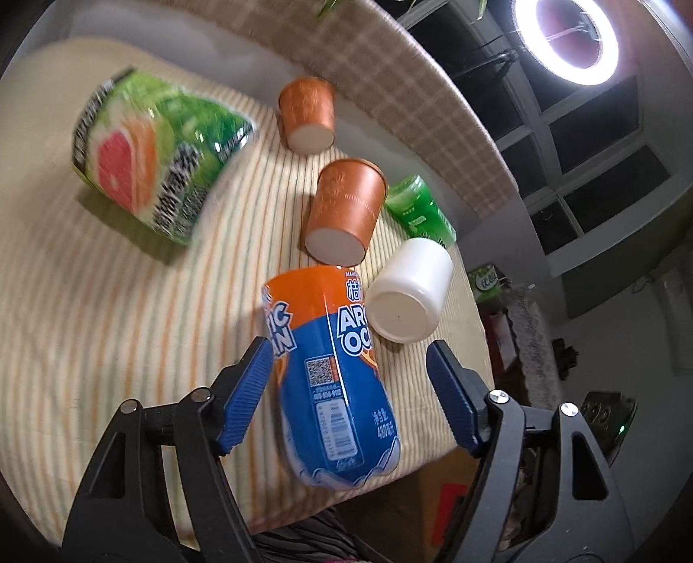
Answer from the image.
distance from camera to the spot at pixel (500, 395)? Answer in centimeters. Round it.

7 centimeters

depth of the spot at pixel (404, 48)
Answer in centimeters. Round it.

25 centimeters

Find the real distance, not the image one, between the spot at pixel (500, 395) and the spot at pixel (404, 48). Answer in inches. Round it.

15 inches

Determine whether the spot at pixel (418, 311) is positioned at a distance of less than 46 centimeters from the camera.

yes

